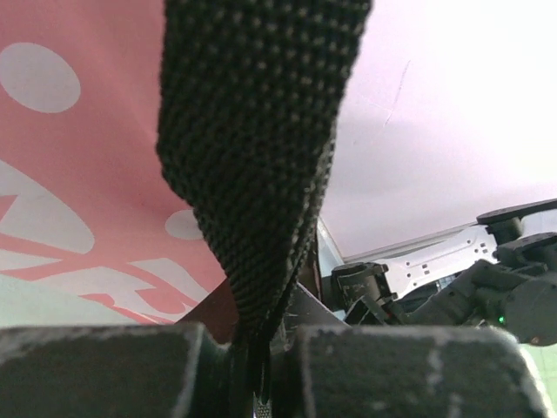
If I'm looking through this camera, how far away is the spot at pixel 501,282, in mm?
Roughly 358 mm
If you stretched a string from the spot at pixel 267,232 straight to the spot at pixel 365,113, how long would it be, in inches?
Roughly 29.6 in
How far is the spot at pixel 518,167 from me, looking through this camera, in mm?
Roughly 840 mm
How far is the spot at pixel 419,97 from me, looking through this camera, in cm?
Roughly 74.3 cm
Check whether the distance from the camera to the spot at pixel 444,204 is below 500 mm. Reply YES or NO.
NO
